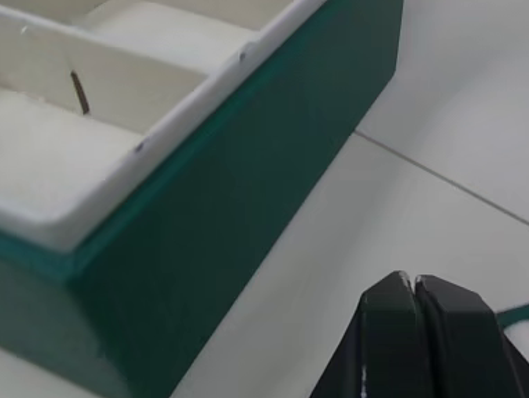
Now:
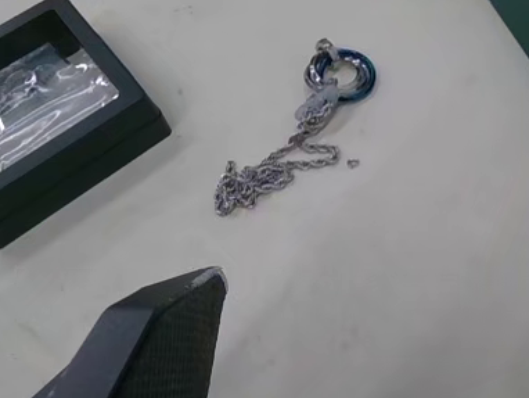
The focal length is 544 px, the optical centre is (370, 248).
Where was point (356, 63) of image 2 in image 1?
out of view
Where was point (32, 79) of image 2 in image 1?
out of view
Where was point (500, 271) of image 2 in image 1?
out of view
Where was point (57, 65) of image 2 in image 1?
out of view
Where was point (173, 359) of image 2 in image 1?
on the gripper
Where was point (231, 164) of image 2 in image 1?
out of view
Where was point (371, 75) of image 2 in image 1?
out of view
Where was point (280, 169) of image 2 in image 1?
out of view
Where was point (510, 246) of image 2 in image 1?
out of view
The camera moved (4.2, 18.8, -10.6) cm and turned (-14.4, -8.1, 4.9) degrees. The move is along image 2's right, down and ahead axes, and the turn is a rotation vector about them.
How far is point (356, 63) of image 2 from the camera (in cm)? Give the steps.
Same point in image 1: out of view, so can't triangulate
Depth by eye ≈ 17.9 cm
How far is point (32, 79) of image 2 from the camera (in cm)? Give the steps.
Same point in image 1: out of view, so can't triangulate
Depth by eye ≈ 18.8 cm
